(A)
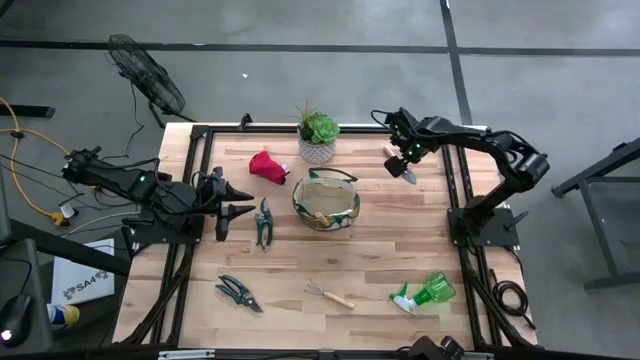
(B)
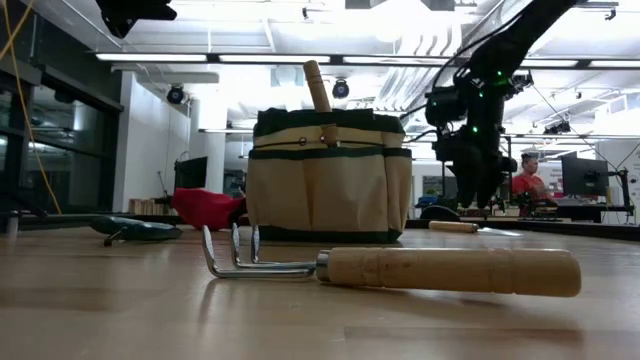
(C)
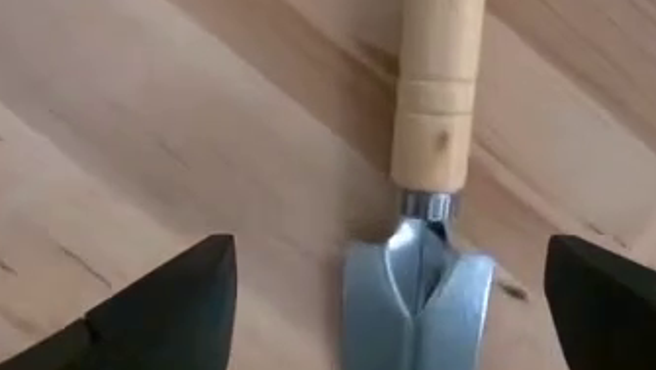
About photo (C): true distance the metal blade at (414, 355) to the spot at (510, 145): 55 mm
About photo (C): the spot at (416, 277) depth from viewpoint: 151 mm
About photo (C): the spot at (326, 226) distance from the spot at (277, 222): 12 mm
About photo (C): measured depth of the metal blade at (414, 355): 154 mm
